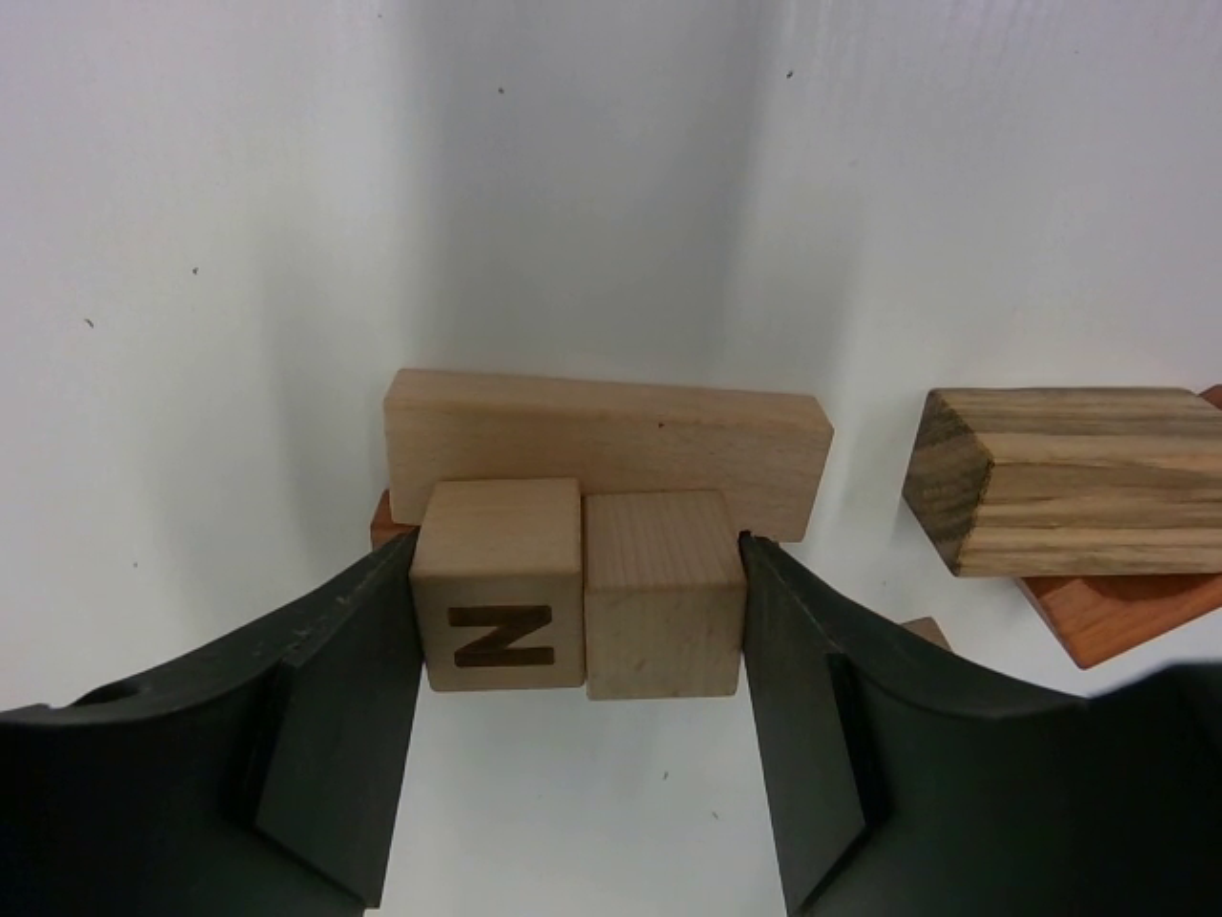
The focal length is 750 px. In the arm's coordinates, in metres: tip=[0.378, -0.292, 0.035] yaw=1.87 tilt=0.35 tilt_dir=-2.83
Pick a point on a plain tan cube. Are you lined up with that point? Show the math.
Plain tan cube: at (663, 568)
Spot straight below the gripper: (584, 552)
Error right in the image ≈ 0.015 m
Error up in the image ≈ 0.007 m (as if seen from straight overhead; perspective puts the point's pixel below the landing spot)
Image right, in the arm's axes = (cos(yaw), sin(yaw)) = (cos(1.87), sin(1.87)) = (-0.295, 0.956)
Image up, in the arm's axes = (-sin(yaw), cos(yaw)) = (-0.956, -0.295)
Move = error right × image right + error up × image up = 0.015 × (-0.295, 0.956) + 0.007 × (-0.956, -0.295) = (-0.011, 0.012) m
Target = tip + move = (0.378, -0.292) + (-0.011, 0.012) = (0.367, -0.280) m
Length of the move = √((-0.011)² + 0.012²) = 0.016 m
Lined up (within 0.02 m)? 0.016 < 0.02, so yes
